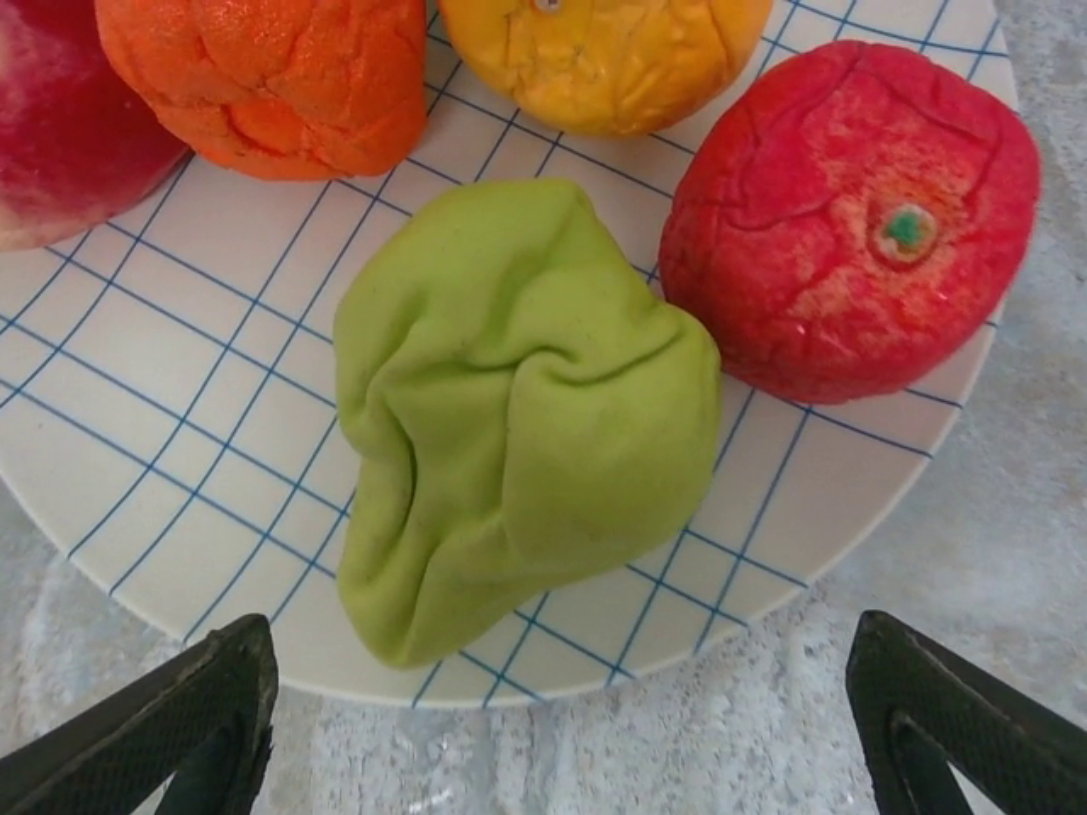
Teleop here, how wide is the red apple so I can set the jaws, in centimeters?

5.1

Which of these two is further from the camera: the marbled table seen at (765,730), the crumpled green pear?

marbled table

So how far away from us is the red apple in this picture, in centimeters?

9.3

